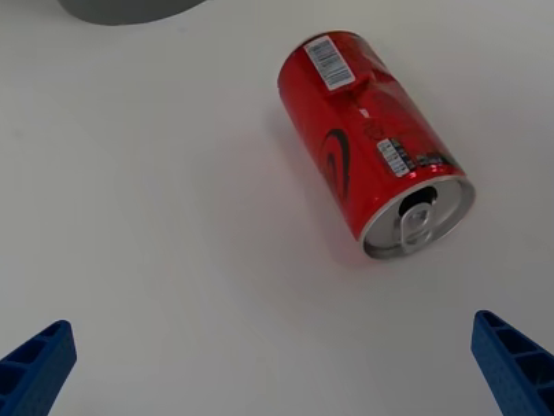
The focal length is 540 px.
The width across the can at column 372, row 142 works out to 5.1 centimetres.
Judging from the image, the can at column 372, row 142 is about 11.2 centimetres long.
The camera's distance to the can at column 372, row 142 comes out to 22.0 centimetres.
